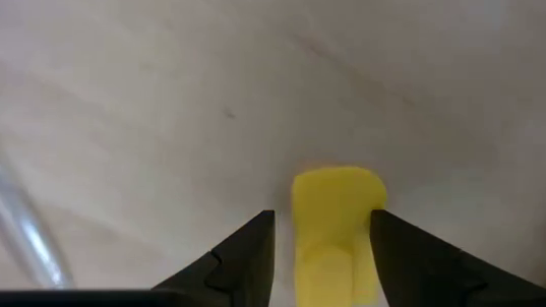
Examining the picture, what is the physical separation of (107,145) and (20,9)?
0.05m

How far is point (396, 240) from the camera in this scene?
0.08 m

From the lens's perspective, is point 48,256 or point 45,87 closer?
point 45,87

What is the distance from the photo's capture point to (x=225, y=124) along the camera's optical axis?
10.6cm

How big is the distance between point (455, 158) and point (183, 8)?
0.09 meters

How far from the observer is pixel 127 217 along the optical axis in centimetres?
13.4

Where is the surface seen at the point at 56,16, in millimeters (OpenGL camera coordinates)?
(-63, 39, -99)

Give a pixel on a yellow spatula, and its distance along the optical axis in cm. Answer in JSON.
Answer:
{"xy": [335, 225], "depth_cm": 10.9}

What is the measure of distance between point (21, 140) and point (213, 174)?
0.07 meters

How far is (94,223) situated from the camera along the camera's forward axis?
139 millimetres

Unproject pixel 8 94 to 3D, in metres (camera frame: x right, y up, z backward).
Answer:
(-0.089, 0.020, -0.115)

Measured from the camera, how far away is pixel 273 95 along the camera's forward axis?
0.324ft

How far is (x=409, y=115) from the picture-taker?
94 mm

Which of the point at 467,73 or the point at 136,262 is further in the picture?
the point at 136,262

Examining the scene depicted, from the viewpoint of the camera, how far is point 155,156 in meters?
0.12

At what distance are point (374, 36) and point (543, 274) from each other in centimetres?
10.7

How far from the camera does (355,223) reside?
0.11 m

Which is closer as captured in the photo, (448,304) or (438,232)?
(448,304)
